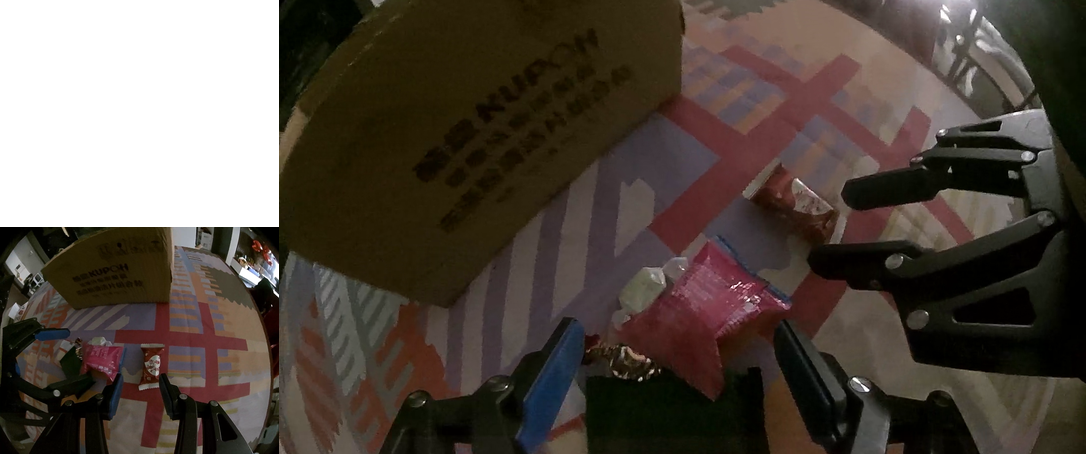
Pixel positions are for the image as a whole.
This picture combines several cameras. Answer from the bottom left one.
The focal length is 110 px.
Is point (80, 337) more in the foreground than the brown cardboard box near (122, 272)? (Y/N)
N
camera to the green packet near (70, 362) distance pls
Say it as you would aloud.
seventeen centimetres
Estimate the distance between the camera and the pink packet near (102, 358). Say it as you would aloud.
fifteen centimetres
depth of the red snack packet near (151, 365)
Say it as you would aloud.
fourteen centimetres
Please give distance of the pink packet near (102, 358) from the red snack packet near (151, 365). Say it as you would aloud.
seven centimetres
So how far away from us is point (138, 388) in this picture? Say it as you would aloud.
fifteen centimetres
